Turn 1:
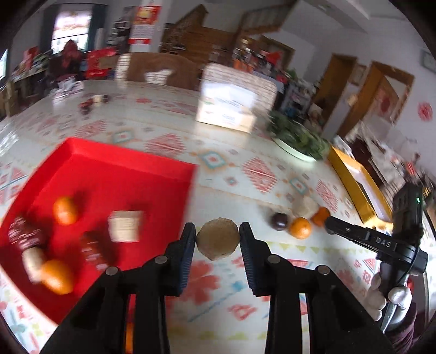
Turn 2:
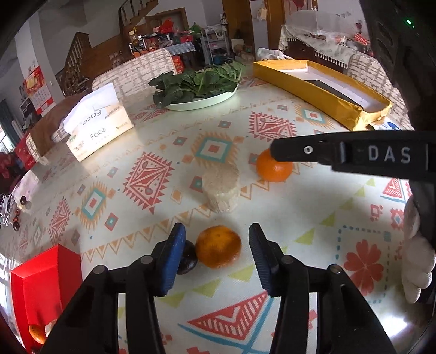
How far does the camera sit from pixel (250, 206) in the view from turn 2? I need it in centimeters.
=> ~15.6 cm.
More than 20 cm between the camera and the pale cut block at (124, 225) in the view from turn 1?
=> Nope.
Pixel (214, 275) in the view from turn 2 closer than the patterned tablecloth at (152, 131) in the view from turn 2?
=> Yep.
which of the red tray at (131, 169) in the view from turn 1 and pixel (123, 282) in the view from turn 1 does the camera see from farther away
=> The red tray at (131, 169) in the view from turn 1.
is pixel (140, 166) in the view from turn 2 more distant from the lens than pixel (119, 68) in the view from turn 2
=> Nope.
